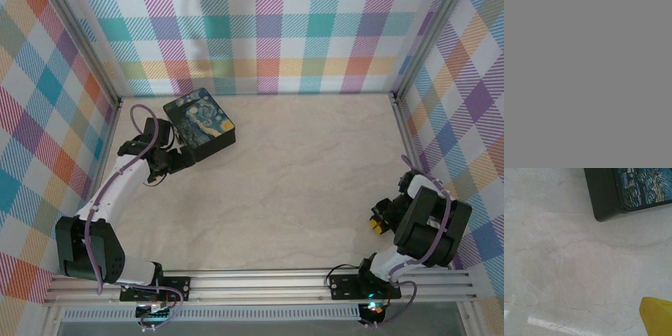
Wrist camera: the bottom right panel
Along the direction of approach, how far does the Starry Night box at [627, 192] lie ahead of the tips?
9.3 cm or so.
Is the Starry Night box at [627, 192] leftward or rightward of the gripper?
Right, as far as I can tell.
